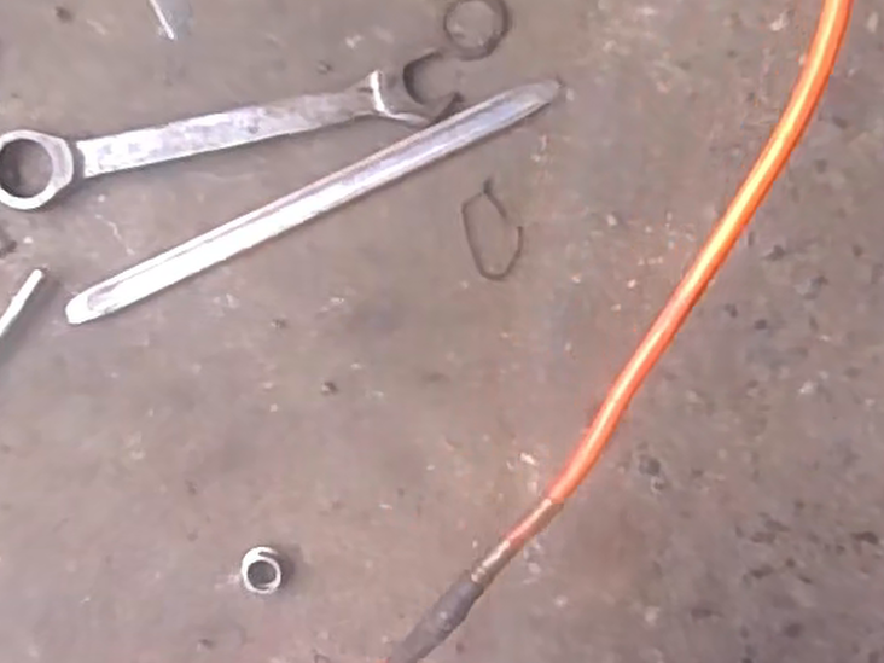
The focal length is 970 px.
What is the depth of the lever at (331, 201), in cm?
52.8
